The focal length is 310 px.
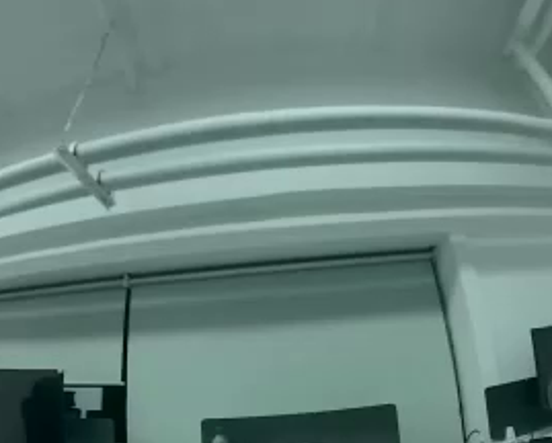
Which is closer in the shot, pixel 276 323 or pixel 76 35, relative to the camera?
pixel 276 323

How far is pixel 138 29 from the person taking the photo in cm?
190.8

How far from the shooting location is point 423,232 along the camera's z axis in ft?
5.037

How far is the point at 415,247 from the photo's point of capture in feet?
5.360

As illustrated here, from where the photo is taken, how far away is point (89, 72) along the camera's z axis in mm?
2050

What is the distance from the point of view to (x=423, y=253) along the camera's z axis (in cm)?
165.0

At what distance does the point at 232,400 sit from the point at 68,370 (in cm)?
99.2

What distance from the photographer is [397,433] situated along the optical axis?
39.02 inches

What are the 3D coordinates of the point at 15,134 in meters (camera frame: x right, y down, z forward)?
(-2.041, -0.782, 2.112)

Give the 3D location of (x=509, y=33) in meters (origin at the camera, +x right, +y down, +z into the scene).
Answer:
(1.574, -1.396, 1.777)

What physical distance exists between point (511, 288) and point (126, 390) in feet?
6.927

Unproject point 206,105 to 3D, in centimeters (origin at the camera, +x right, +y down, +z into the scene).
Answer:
(-44.1, -74.8, 198.5)

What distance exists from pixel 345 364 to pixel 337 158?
0.970 meters

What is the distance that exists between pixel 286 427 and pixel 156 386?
0.745 meters

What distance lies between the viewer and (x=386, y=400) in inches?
50.29

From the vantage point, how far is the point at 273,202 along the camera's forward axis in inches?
62.11

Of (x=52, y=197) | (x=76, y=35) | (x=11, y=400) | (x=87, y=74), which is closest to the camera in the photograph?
(x=11, y=400)

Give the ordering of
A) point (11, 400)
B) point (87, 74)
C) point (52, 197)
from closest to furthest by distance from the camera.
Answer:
1. point (11, 400)
2. point (52, 197)
3. point (87, 74)

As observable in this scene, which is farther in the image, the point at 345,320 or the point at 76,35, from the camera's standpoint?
the point at 76,35

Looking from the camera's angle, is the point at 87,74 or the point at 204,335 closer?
the point at 204,335

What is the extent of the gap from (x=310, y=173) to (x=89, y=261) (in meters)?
1.275

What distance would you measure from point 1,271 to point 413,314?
8.116 feet

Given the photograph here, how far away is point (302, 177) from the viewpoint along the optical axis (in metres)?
1.588
